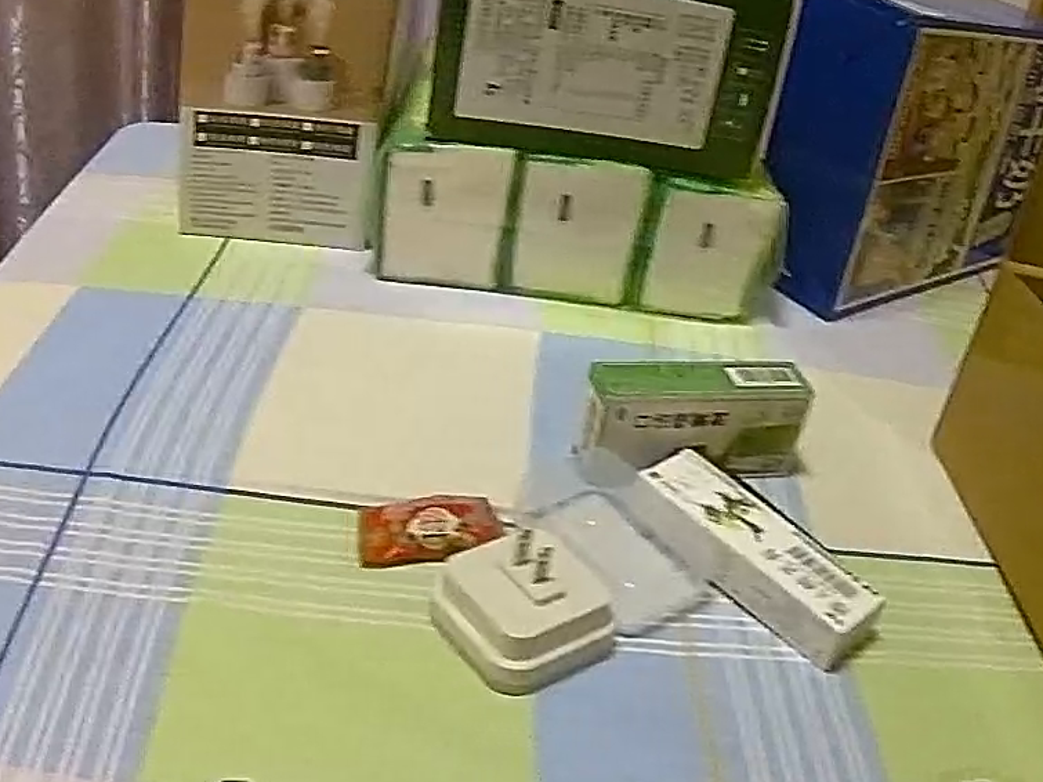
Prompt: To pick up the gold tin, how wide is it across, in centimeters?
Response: not in the image

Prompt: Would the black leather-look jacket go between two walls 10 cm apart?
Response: no black leather-look jacket in view

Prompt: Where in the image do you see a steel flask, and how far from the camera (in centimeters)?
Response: steel flask not found

